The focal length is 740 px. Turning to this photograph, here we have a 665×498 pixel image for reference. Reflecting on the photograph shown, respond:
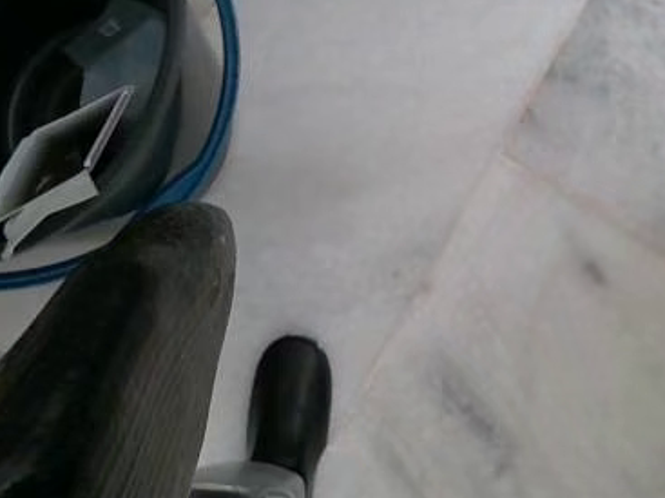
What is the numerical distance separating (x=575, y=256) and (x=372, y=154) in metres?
0.20

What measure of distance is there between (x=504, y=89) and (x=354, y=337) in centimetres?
26.2

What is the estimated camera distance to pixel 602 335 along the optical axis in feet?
2.11

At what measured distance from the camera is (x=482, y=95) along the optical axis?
65.5 cm

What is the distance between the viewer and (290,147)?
66.9 cm

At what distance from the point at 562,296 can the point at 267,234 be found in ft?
0.89

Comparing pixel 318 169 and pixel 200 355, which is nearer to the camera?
pixel 200 355

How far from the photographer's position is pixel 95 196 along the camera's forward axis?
41.9 centimetres

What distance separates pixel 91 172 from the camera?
0.43 metres

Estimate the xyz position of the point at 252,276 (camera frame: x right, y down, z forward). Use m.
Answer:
(-0.071, 0.024, 0.670)

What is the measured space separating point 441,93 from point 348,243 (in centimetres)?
16.1

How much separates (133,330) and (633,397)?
2.138ft

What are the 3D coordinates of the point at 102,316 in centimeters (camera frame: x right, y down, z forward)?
(-2.1, 0.6, 6.8)

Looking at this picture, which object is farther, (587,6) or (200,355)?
(587,6)

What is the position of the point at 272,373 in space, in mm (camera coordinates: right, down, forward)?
(-51, 108, 655)

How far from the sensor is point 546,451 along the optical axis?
64.8 cm

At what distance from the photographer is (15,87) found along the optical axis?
2.230 ft

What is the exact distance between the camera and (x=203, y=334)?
3.46 inches

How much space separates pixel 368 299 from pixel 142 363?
59.3cm

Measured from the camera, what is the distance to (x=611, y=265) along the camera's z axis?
64.4cm
